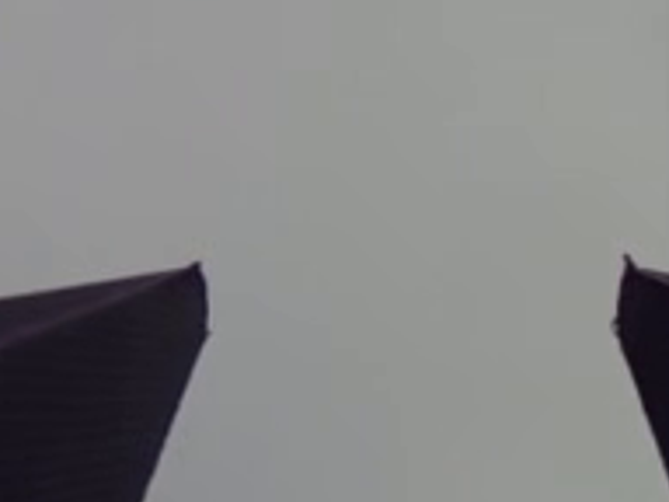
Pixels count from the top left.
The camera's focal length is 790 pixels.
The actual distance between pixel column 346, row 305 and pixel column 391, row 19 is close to 13.7 cm.
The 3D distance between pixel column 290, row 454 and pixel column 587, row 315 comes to 11.7 cm.
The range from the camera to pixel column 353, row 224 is 29.9 cm.
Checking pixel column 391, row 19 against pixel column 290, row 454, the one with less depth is pixel column 290, row 454.
